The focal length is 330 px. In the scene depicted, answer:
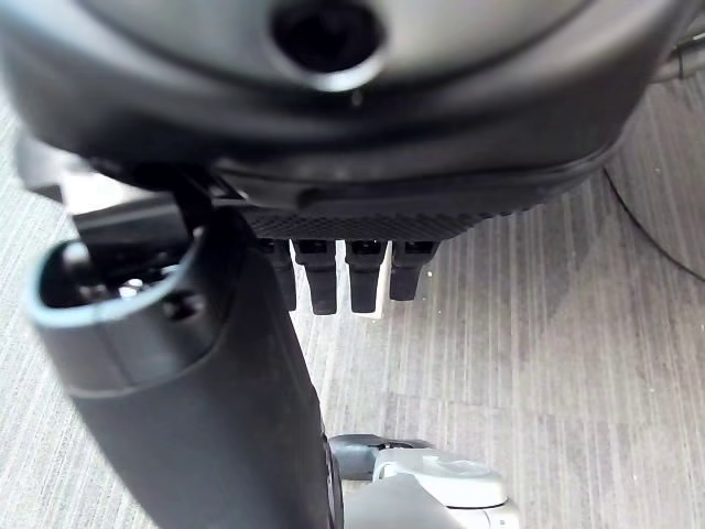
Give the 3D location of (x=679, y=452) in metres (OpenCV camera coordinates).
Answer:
(0.557, 0.299, 0.558)

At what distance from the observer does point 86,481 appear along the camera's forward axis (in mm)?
525

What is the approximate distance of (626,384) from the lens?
1.920 feet

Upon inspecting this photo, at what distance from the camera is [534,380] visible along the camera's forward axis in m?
0.58

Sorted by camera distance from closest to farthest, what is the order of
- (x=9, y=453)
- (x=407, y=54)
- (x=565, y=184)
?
1. (x=407, y=54)
2. (x=565, y=184)
3. (x=9, y=453)

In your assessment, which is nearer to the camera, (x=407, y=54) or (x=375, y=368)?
(x=407, y=54)

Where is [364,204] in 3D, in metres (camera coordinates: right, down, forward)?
(0.002, -0.014, 0.065)

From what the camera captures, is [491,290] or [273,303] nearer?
[273,303]

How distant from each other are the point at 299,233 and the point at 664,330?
2.603ft

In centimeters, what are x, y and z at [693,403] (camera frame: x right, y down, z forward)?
(60.2, 22.5, 58.0)

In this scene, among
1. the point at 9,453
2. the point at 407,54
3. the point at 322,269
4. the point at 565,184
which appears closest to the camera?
the point at 407,54

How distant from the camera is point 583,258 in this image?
647mm

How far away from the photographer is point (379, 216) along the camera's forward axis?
0.255ft

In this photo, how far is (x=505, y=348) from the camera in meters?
0.60

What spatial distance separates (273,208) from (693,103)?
1.13 metres

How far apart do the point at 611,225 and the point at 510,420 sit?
0.44 m

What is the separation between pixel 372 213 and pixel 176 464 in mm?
61

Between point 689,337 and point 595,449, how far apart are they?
282mm

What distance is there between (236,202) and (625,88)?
6.6cm

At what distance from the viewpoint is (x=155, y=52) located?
42 millimetres

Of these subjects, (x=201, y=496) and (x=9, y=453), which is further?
(x=9, y=453)

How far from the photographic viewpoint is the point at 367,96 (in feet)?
0.16

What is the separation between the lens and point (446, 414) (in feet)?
1.85
